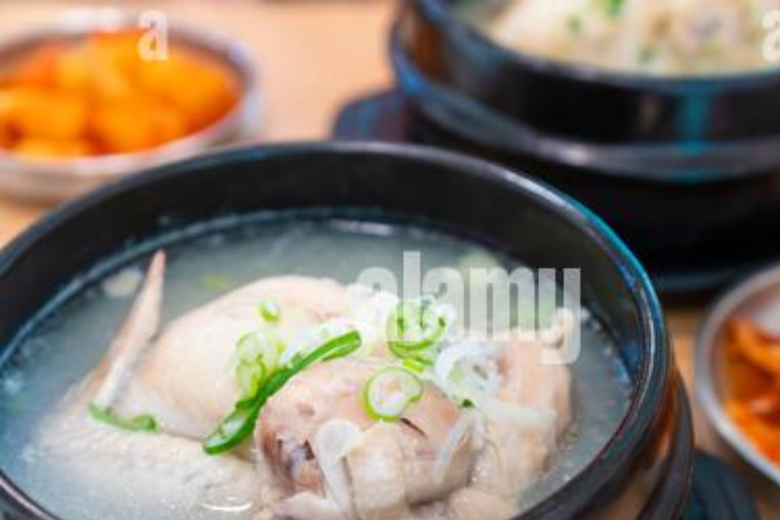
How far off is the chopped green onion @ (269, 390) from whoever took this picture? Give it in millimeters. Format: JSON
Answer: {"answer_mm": 379}
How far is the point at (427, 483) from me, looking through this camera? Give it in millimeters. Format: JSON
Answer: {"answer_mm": 368}
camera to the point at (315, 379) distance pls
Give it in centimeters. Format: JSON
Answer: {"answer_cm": 37.3}
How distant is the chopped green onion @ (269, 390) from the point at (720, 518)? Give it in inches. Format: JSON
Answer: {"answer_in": 5.0}
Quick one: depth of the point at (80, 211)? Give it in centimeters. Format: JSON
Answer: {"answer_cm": 41.6}
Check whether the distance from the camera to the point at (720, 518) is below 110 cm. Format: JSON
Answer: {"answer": true}
